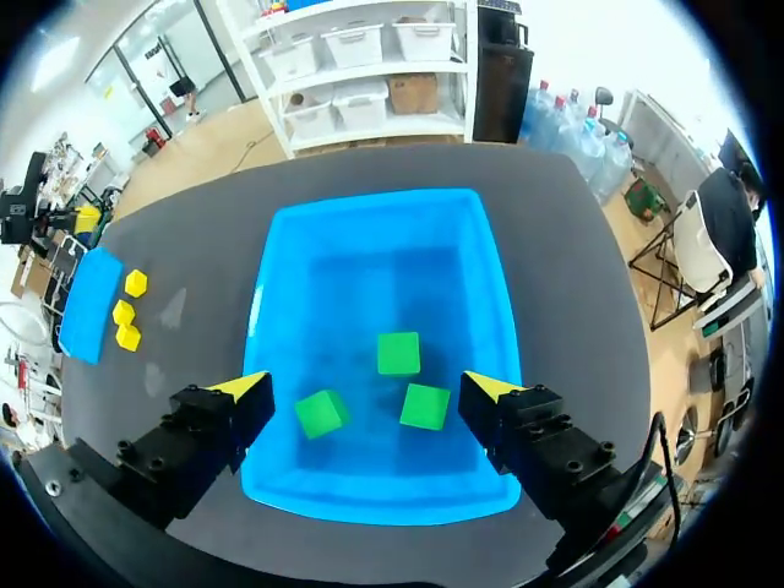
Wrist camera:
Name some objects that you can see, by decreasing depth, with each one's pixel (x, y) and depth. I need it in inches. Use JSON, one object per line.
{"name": "clear plastic bin", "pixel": [315, 116], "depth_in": 46.8}
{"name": "cardboard box", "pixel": [409, 94], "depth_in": 45.9}
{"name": "clear plastic bin", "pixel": [360, 104], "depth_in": 44.3}
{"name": "large water bottle", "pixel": [544, 136], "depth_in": 40.4}
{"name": "large water bottle", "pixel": [540, 101], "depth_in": 37.5}
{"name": "blue plastic tray", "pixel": [337, 275], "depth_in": 9.7}
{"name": "green cube", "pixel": [398, 353], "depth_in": 6.9}
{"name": "green cube", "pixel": [321, 413], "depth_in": 6.5}
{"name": "green cube", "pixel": [424, 407], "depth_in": 6.2}

